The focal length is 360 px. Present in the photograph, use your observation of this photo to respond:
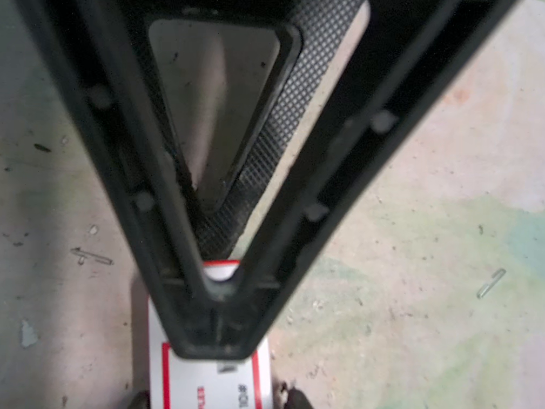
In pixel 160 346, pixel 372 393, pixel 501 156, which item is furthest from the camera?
pixel 501 156

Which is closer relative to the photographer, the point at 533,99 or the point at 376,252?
the point at 376,252

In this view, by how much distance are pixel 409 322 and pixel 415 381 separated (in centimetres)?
1.5

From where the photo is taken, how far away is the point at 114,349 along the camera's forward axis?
96 mm

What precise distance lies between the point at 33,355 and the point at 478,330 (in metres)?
0.130

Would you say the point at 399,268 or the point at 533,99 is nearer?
the point at 399,268

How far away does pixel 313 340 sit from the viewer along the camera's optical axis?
0.360 ft

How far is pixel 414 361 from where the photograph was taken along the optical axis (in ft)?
0.379

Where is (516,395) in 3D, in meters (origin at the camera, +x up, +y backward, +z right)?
(-0.052, -0.121, 0.070)

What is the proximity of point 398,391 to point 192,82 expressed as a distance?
10.7 centimetres

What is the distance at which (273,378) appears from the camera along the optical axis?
10.5cm

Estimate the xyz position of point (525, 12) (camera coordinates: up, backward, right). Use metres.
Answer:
(0.066, -0.149, 0.091)

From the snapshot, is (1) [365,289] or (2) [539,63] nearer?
(1) [365,289]

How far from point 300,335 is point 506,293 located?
67 millimetres

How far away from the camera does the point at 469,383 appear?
0.118m

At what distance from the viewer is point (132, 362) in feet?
0.318

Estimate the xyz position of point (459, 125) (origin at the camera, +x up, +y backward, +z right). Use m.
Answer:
(0.025, -0.134, 0.061)

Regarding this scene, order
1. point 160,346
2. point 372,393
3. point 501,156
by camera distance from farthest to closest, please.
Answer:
point 501,156, point 372,393, point 160,346

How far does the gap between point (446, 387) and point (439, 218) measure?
0.153 ft

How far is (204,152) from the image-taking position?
11.2 centimetres

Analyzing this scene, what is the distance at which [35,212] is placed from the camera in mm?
98

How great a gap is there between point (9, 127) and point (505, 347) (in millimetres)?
163

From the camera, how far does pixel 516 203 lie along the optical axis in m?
0.133
